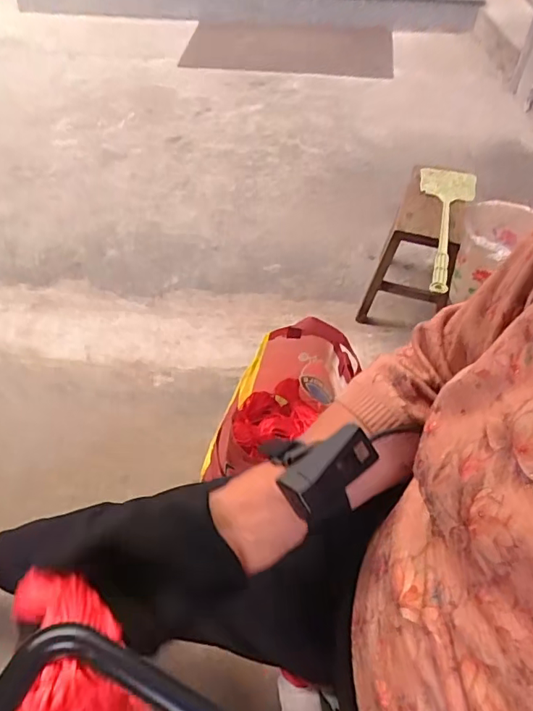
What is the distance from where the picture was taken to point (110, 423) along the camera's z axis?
3.465 feet

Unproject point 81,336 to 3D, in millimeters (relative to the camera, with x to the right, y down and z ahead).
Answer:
(-454, -47, 1250)

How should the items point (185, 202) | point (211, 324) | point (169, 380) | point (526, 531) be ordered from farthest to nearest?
1. point (185, 202)
2. point (211, 324)
3. point (169, 380)
4. point (526, 531)

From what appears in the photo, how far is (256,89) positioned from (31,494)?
1726 mm

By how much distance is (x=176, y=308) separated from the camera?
1341mm

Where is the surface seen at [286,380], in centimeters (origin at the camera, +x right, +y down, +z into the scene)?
(3.6, 4.5, 91.7)

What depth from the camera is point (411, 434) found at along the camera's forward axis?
376mm

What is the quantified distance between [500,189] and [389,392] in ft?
5.512

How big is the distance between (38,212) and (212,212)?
0.578 meters

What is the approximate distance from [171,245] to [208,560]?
4.197ft

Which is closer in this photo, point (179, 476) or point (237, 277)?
point (179, 476)

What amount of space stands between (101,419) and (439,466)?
0.901m

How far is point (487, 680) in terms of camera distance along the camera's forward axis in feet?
0.770

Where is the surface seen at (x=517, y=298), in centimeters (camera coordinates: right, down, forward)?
(14.4, -3.3, 29.2)

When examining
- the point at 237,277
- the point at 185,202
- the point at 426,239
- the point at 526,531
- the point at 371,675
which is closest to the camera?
the point at 526,531

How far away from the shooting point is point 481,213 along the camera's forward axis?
119.0cm

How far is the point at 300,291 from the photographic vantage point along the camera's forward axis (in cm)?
136.2

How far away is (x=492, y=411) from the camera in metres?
0.258

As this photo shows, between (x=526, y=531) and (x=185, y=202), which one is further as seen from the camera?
(x=185, y=202)

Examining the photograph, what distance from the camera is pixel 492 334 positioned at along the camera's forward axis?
1.026ft

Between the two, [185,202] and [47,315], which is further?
[185,202]

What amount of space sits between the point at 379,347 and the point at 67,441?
2.384ft

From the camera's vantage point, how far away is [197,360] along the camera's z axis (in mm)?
1196
